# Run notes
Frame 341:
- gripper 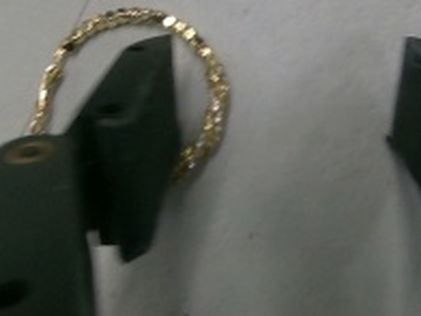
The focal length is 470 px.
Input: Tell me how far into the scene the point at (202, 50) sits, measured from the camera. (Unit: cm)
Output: Around 10.7 centimetres.
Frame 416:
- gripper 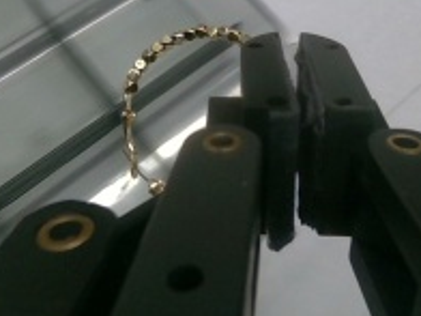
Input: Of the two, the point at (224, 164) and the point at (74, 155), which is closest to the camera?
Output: The point at (224, 164).
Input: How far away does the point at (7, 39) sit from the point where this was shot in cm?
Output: Around 20.4 centimetres.
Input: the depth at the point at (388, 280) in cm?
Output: Around 7.6 centimetres.
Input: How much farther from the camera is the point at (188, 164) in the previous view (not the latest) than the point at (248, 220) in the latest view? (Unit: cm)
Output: 4.0 centimetres.
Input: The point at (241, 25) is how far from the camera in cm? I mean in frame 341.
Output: Around 10.8 centimetres.
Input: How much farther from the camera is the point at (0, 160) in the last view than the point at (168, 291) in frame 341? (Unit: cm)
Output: 9.1 centimetres.
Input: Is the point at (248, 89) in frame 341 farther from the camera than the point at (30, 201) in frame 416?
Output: No.
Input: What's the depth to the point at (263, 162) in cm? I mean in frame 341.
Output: Around 10.3 centimetres.
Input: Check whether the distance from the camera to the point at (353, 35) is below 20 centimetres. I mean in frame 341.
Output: Yes.
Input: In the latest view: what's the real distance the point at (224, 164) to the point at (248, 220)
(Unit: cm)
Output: Around 1.4 centimetres.
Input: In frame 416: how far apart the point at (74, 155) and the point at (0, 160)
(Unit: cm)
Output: Around 2.8 centimetres.
